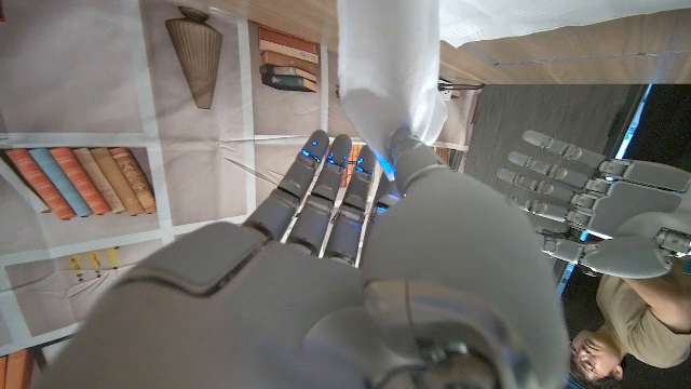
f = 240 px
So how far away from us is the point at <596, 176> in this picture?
11.9 inches.

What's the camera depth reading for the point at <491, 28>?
12.4 inches.

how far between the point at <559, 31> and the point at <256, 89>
18.4 inches.

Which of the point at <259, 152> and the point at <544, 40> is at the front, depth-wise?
The point at <544, 40>.

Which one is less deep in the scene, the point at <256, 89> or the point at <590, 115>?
The point at <256, 89>.

